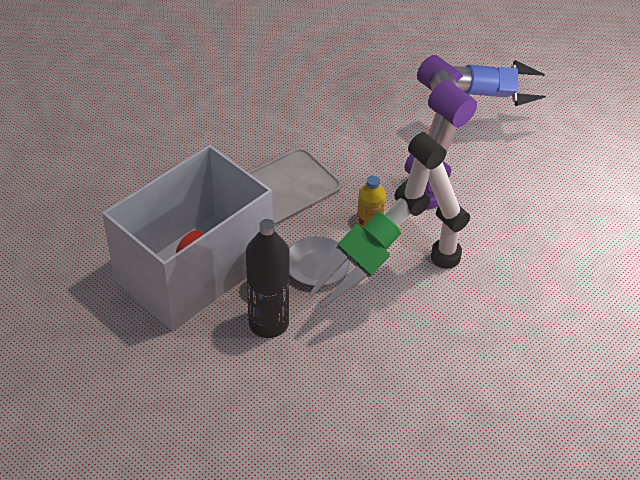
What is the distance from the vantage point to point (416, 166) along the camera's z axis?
6.986 ft

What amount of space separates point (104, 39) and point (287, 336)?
3.777 ft

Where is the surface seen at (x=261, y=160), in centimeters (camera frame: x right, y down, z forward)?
(-14.6, -19.8, 264.8)

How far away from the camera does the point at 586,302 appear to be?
2367mm

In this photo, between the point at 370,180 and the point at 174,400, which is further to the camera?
the point at 370,180

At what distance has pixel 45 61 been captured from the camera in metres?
2.888

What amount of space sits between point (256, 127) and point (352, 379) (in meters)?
0.811

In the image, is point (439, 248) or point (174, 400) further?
point (439, 248)

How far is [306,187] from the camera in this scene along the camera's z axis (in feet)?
8.477

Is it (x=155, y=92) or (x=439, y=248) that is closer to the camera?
(x=439, y=248)

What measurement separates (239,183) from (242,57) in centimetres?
68.8

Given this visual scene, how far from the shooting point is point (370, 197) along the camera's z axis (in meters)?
2.420

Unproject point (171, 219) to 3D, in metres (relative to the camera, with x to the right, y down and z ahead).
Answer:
(-0.335, -0.046, 2.398)

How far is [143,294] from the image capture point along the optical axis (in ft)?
7.520

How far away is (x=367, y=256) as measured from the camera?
220.3cm

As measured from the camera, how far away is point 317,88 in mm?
2840

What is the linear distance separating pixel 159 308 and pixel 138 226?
0.191 m
